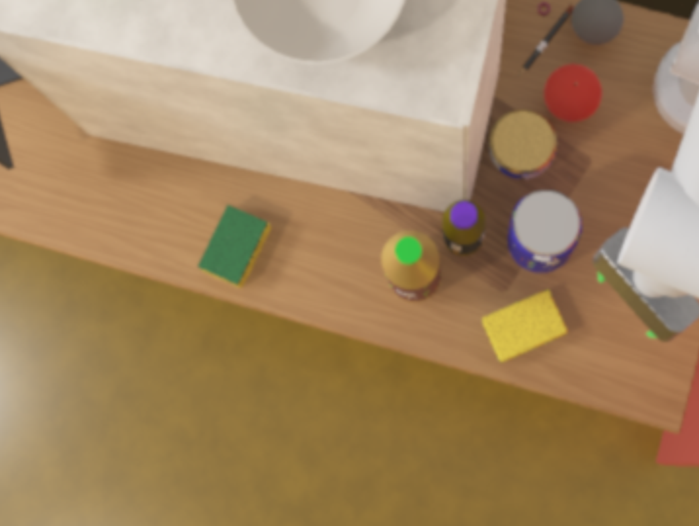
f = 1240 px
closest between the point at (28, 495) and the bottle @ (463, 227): The bottle @ (463, 227)
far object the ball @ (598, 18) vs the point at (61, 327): The point at (61, 327)
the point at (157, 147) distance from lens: 1.62 m
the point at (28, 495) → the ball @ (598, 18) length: 1.44 m
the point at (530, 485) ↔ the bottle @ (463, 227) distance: 0.99 m
